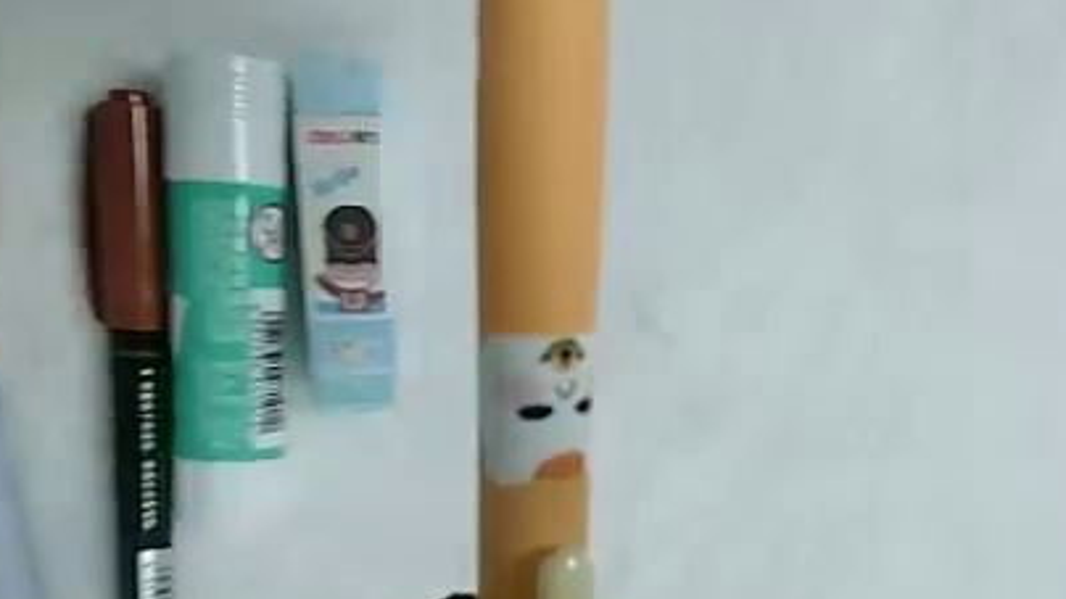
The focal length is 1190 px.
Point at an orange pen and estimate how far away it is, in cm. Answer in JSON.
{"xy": [539, 225], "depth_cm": 11.0}
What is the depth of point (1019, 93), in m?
0.241
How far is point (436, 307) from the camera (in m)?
0.230
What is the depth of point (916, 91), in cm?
23.7
